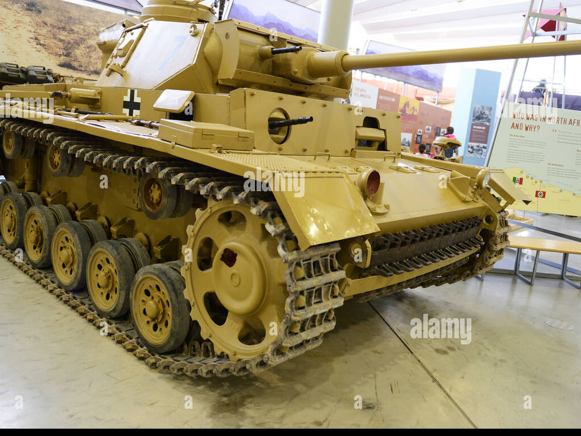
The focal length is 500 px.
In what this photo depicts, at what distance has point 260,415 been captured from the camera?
137 inches

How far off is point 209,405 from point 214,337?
47 centimetres

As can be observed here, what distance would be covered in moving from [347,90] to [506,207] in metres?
2.27

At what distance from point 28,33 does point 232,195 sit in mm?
9115

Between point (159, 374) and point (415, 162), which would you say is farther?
point (415, 162)

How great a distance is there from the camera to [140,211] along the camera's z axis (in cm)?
491

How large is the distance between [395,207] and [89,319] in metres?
2.92

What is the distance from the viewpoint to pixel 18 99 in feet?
20.1

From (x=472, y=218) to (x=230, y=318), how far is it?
2875 millimetres

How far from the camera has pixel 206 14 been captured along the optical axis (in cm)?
661

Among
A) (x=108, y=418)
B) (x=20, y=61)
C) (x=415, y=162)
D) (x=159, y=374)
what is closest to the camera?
(x=108, y=418)

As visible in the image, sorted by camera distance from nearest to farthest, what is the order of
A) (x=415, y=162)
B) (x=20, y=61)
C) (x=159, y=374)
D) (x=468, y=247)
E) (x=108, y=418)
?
(x=108, y=418)
(x=159, y=374)
(x=468, y=247)
(x=415, y=162)
(x=20, y=61)

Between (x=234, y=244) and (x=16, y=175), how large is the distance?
5.00 metres

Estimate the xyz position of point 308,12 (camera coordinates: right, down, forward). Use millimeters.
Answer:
(409, -4760, 11563)

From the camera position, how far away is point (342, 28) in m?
9.17

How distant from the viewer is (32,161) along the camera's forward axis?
633cm

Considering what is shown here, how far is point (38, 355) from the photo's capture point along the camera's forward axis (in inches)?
155

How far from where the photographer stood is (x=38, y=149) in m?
6.36

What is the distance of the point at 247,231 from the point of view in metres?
3.34

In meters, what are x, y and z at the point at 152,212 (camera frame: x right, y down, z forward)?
(-1.18, -0.05, 4.27)

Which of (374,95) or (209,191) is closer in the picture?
(209,191)

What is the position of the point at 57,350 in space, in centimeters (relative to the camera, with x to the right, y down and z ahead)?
(-189, 108, 406)

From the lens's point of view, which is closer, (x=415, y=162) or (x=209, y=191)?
(x=209, y=191)
